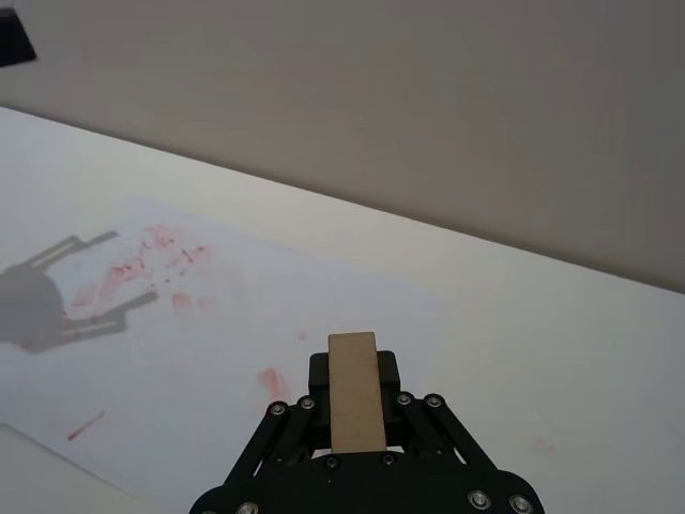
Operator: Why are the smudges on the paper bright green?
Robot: The smudges aren't green; they are reddish-pink.
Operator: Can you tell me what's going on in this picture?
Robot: A black gripper holds a flat tan block over a white surface, where a white sheet is smeared with reddish marks and a gripper-like shadow falls on the left.
Operator: How far is the point seen at x=353, y=391 located from pixel x=54, y=179? [centimeters] Answer in a sentence.
Robot: The segment joining the point seen at x=353, y=391 and pixel x=54, y=179 has a length of 42.2 centimeters.
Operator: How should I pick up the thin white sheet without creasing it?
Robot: Lift it gently by an edge
Operator: Does pixel x=581, y=302 appear closer to the camera than pixel x=368, y=210 in this picture? True or false?
Robot: true
